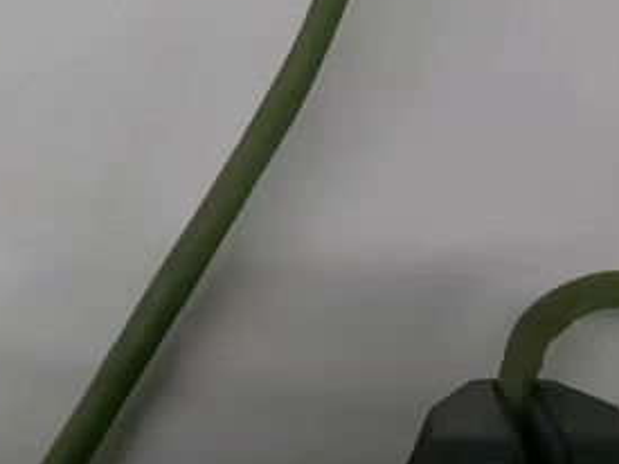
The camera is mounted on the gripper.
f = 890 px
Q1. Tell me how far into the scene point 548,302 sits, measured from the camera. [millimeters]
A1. 102 mm

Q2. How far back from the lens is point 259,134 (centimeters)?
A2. 10.6 cm

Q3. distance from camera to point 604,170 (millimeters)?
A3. 110 mm

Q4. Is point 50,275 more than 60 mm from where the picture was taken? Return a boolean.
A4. true

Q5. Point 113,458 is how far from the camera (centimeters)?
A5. 9.4 cm

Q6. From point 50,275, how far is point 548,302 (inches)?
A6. 2.2 in

